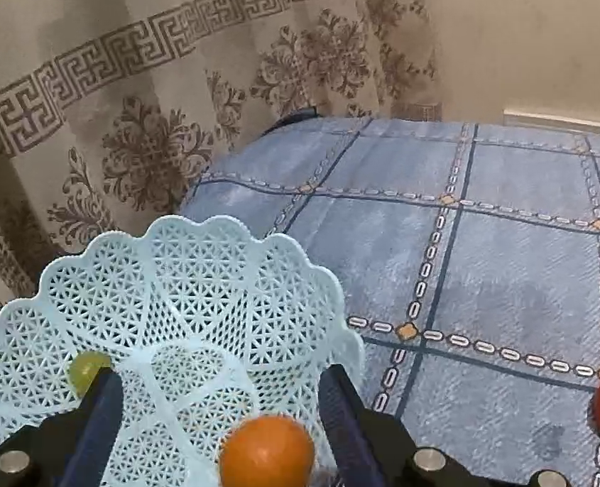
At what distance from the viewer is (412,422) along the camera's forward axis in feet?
0.66

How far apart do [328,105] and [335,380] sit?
0.60 m

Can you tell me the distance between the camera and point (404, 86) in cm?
100.0

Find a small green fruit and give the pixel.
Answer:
(86,368)

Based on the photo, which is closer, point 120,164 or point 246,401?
point 246,401

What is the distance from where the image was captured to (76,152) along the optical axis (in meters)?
0.30

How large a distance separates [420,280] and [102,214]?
250 millimetres

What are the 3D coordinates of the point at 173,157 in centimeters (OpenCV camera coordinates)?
(-12.5, -8.8, 42.1)

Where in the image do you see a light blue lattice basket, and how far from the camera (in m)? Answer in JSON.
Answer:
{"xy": [194, 257], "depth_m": 0.275}

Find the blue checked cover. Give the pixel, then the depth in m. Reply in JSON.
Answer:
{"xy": [542, 292], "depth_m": 0.242}

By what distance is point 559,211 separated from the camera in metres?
0.29

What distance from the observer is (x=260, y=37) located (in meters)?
0.52

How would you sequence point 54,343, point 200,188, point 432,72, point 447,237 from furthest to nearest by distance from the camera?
point 432,72 → point 200,188 → point 447,237 → point 54,343

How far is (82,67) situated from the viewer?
0.35 metres

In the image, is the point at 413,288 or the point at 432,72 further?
the point at 432,72

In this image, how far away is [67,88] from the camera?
34.5cm

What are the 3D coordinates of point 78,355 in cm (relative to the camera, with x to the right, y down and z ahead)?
(-14.0, 7.2, 24.8)

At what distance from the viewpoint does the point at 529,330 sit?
22.5cm

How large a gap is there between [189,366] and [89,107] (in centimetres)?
27.4

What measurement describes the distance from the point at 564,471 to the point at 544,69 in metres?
0.95
